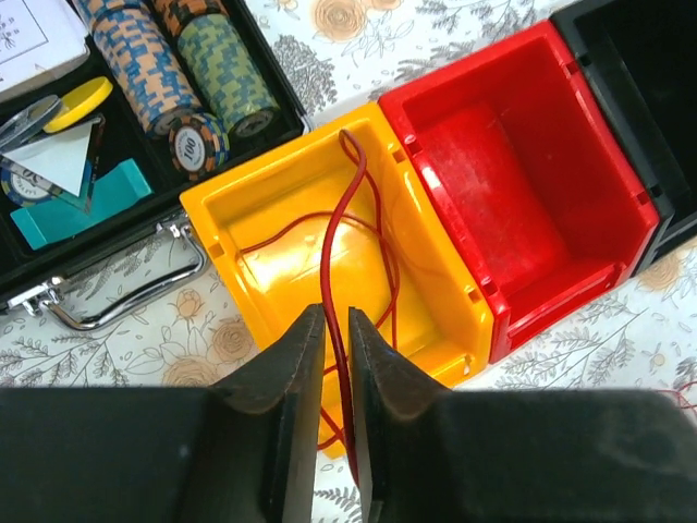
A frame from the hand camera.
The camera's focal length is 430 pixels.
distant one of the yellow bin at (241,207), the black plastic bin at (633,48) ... The black plastic bin
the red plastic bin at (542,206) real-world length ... 17.9cm
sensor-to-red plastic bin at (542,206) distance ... 32.6cm
